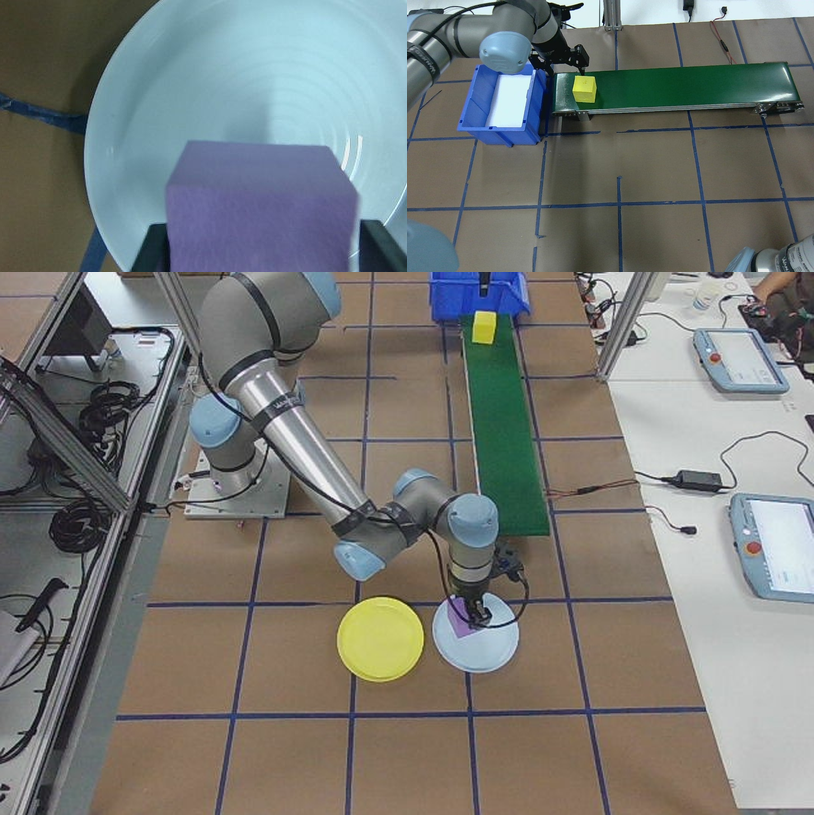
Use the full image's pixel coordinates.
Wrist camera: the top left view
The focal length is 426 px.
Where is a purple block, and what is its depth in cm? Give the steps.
Location: (259, 225)
Endpoints: (167, 224), (356, 224)
Span in pixels = 356 - 167 = 189 px
Real span: about 6.0 cm
Distance = focal length * real span / span in pixels = 426 * 6.0 / 189 = 13.5 cm
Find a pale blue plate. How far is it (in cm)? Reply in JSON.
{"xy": [304, 87], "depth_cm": 21.6}
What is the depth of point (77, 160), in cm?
20.9
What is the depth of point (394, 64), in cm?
21.9
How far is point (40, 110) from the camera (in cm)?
20.3
